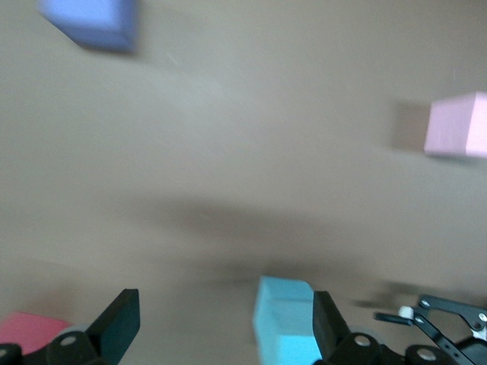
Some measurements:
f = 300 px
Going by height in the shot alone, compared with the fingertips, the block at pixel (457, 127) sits higher.
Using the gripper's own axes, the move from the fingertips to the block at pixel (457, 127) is 9.4 inches to the right, 4.4 inches up and 6.4 inches forward.
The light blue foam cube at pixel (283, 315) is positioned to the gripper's right.
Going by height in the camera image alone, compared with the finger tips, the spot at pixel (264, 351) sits lower.
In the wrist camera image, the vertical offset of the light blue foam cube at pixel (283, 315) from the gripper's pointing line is 2.9 inches down.
